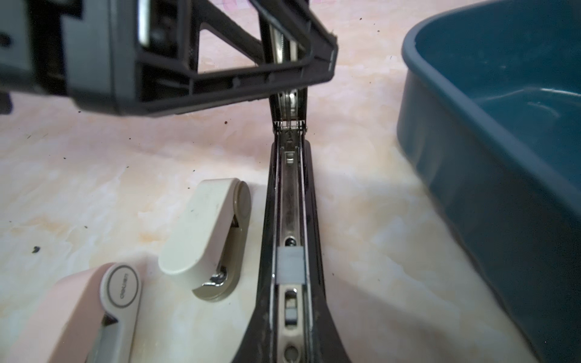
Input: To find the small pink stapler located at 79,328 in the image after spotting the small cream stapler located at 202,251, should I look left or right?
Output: left
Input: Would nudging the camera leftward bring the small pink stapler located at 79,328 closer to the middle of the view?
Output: yes
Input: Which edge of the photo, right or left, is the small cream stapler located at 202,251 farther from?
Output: right
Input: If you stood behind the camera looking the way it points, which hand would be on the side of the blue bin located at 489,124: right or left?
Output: right
